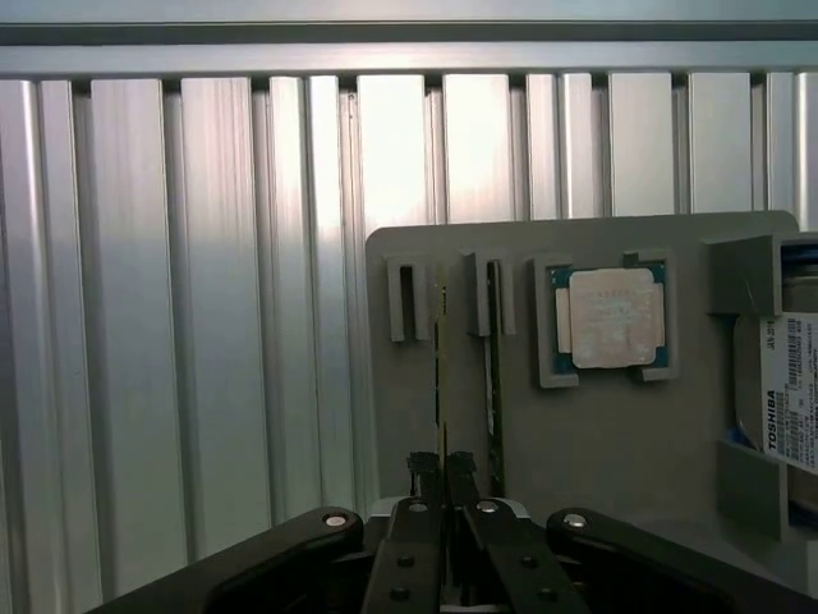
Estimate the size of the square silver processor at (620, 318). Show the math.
Real size: about 4.8 cm
Edges: (557, 318), (663, 318)
Size in pixels = 663 - 557 = 106 px
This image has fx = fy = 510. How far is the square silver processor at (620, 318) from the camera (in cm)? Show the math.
Depth = focal length * real size / size in pixels = 510 * 4.8 / 106 = 23.1 cm
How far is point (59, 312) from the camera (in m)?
0.226
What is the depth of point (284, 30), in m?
0.228
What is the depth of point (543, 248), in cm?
23.0
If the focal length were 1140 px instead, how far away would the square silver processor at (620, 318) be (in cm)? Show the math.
Depth = focal length * real size / size in pixels = 1140 * 4.8 / 106 = 51.6 cm
